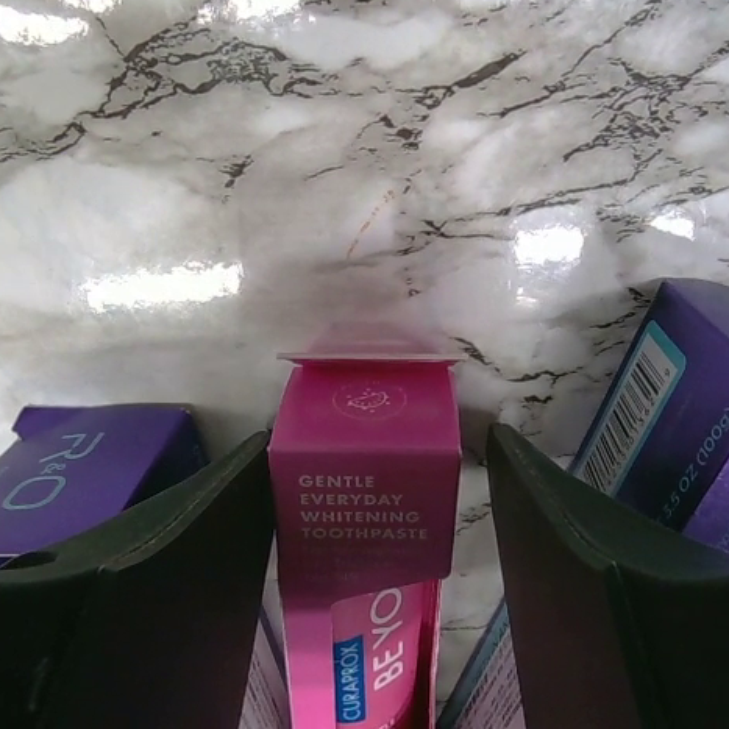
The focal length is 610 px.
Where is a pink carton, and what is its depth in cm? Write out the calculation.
Location: (364, 451)
Endpoints: (277, 527), (453, 527)
Apparent size = 453 - 277 = 176 px
Real size ~ 3.4 cm
Depth = focal length * real size / apparent size = 610 * 3.4 / 176 = 11.8 cm
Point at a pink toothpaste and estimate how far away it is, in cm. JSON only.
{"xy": [375, 626], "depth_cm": 13.7}
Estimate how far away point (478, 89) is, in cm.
11.5
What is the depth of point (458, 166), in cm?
12.2
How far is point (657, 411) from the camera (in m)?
0.122
